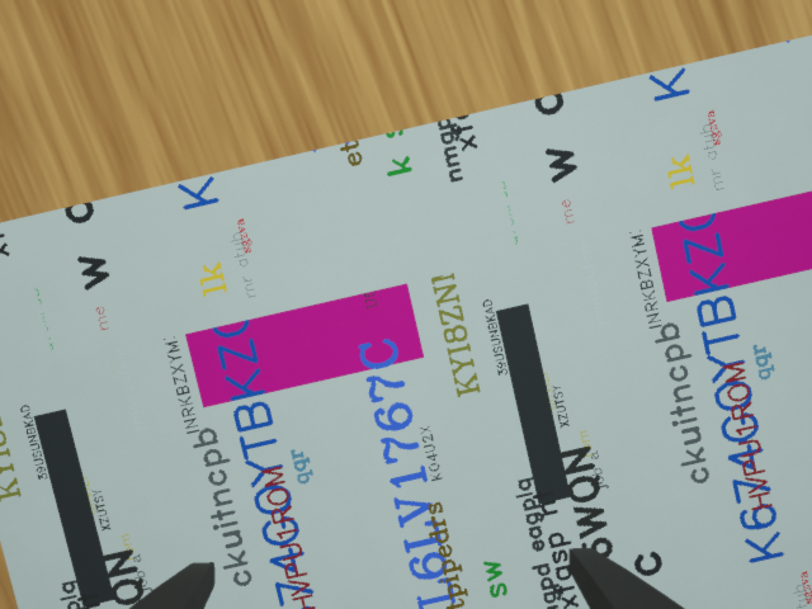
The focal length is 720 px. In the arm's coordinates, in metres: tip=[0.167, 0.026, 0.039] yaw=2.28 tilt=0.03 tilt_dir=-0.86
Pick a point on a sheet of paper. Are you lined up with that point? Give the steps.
Sheet of paper: pixel (433, 362)
Spot straight below the gripper: (396, 481)
Gap right in the picture ~ 0.012 m
Gap up in the picture ~ 0.037 m
Picture right, in the arm's axes = (cos(yaw), sin(yaw)) = (cos(2.28), sin(2.28)) = (-0.651, 0.759)
Picture up, in the arm's axes = (-sin(yaw), cos(yaw)) = (-0.759, -0.651)
Move = gap right * picture right + gap up * picture up = 0.012 * (-0.651, 0.759) + 0.037 * (-0.759, -0.651) = (-0.036, -0.015) m
New position = tip + move = (0.167, 0.026) + (-0.036, -0.015) = (0.131, 0.011) m
Distance to move = sqrt((-0.036)**2 + (-0.015)**2) = 0.039 m
Lined up (within 0.02 m)? 0.039 >= 0.02, so no
